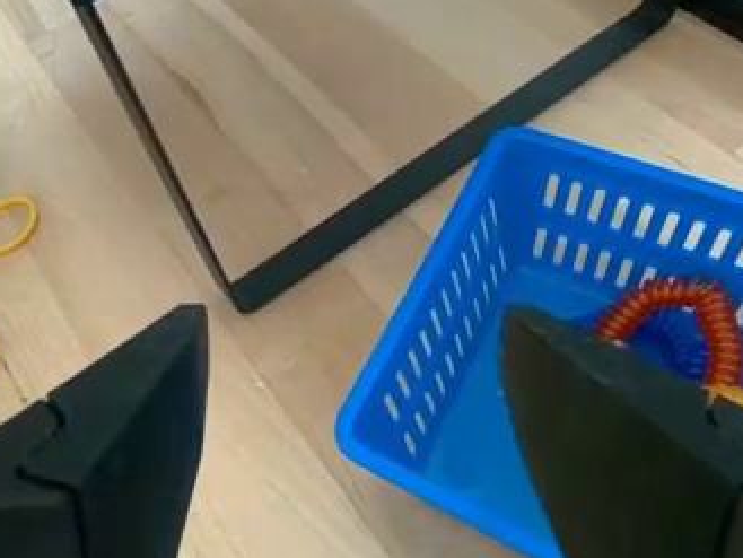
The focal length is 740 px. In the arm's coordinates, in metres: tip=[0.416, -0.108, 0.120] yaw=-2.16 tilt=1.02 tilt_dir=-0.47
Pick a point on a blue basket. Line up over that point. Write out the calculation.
Blue basket: pixel (572, 224)
Going straight down, the gripper lands at: (402, 491)
Error right in the picture ≈ 0.059 m
Error up in the picture ≈ 0.086 m
Picture right, in the arm's axes = (cos(yaw), sin(yaw)) = (cos(-2.16), sin(-2.16)) = (-0.556, -0.831)
Picture up, in the arm's axes = (-sin(yaw), cos(yaw)) = (0.831, -0.556)
Move = error right · picture right + error up · picture up = 0.059 · (-0.556, -0.831) + 0.086 · (0.831, -0.556) = (0.039, -0.097) m
New position = tip + move = (0.416, -0.108) + (0.039, -0.097) = (0.455, -0.205) m
Length of the move = √(0.039² + (-0.097)²) = 0.105 m
Lined up already (within 0.02 m)? 0.105 ≥ 0.02, so no
